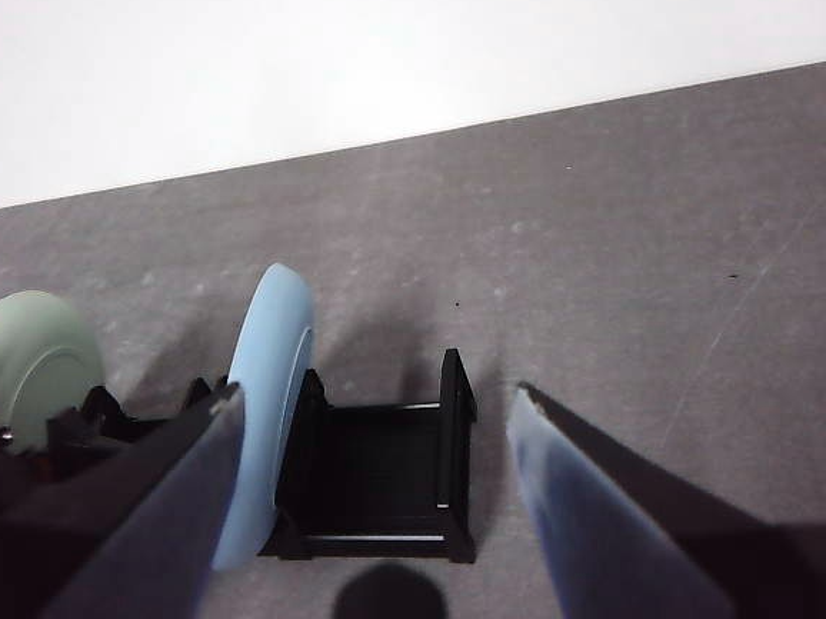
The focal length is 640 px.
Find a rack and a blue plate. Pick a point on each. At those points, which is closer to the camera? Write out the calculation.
Rack: at (383, 476), depth: about 48.2 cm
Blue plate: at (262, 406), depth: about 34.9 cm
Compare the depths: 34.9 < 48.2
Closer to the camera: blue plate
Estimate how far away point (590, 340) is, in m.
0.518
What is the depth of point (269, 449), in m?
0.362
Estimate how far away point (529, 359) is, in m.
0.523
